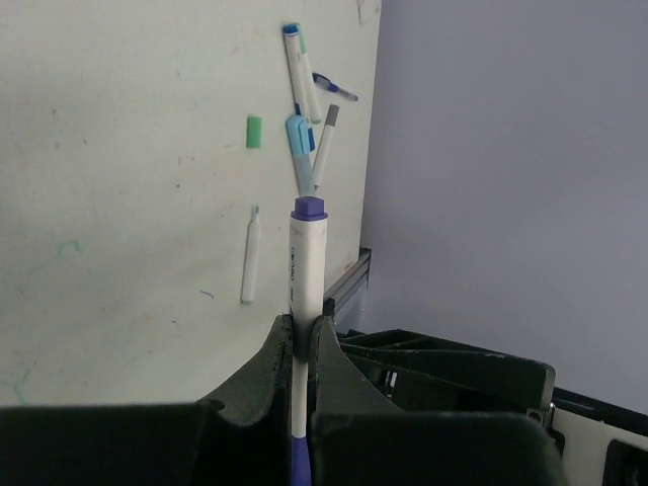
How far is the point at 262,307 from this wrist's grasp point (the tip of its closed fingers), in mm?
358

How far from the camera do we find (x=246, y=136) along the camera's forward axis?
0.391m

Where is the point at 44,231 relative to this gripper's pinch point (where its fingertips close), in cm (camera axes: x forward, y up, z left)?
(8.5, 3.3, 16.3)

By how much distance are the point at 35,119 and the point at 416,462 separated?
0.878 feet

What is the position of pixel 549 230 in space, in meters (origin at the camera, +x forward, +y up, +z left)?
(0.686, 0.028, -0.383)

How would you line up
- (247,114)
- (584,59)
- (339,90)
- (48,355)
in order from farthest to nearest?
(584,59) > (339,90) > (247,114) > (48,355)

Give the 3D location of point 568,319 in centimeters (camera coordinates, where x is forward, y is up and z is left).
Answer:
(72.3, -13.5, -44.0)

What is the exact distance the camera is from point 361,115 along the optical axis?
66.4 cm

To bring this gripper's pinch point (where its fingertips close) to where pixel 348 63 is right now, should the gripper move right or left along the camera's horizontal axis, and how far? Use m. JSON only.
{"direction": "right", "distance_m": 0.035}

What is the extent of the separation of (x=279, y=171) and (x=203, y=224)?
0.135 m

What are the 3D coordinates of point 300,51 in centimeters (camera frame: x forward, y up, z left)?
(42.3, 21.0, 3.3)

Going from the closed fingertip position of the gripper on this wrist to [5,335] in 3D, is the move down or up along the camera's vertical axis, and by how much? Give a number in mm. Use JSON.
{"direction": "down", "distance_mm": 27}

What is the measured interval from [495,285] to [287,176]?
1.613 ft

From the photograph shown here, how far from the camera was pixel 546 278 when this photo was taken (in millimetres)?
715

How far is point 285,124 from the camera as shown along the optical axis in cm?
45.0

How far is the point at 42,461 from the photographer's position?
30mm

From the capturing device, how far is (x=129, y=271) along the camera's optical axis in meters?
0.297

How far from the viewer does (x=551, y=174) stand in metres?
0.656

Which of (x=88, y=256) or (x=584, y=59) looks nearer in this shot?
(x=88, y=256)

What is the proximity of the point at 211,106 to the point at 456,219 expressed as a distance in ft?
1.765

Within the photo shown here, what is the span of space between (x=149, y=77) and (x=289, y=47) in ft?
0.613

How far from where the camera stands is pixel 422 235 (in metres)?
0.787

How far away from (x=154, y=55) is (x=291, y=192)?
0.795ft

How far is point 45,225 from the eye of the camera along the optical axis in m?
0.233

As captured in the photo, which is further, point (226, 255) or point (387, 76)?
point (387, 76)

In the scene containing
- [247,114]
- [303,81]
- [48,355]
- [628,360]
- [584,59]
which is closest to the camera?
[48,355]

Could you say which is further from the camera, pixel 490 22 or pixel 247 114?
pixel 490 22
